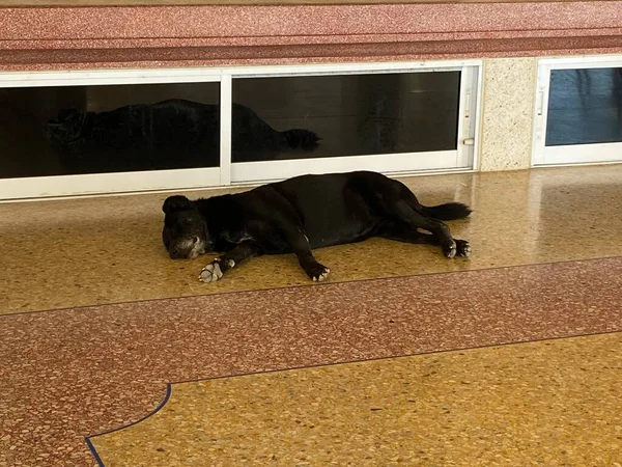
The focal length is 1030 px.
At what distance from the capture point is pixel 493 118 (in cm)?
506

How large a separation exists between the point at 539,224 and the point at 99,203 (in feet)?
6.20

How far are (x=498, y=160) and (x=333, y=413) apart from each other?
2.81 metres

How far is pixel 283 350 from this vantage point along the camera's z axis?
9.87 ft

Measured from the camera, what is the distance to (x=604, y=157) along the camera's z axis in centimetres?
536

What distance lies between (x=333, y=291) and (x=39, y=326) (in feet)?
3.20

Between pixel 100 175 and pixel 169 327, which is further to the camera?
pixel 100 175

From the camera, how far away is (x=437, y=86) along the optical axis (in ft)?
16.4

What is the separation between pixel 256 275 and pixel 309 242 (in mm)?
296

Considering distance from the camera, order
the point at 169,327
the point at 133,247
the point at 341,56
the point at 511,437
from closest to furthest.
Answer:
the point at 511,437, the point at 169,327, the point at 133,247, the point at 341,56

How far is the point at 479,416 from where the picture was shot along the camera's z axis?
2604 millimetres

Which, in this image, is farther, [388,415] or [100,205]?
[100,205]

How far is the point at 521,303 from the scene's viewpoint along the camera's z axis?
3.40 meters

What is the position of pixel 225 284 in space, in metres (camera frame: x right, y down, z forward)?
(-0.30, 0.18, 3.55)

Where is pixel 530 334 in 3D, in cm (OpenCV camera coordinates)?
(67, 31, 314)

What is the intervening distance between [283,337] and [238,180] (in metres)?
1.77

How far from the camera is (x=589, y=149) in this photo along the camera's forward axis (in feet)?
17.4

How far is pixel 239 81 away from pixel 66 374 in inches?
84.3

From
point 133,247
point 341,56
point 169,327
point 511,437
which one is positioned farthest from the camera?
point 341,56

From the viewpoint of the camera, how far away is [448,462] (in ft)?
7.81

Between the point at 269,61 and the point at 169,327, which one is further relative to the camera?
the point at 269,61

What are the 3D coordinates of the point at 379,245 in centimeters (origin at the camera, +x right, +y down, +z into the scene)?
(27, 5, 403)

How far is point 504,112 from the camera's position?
5.06 metres
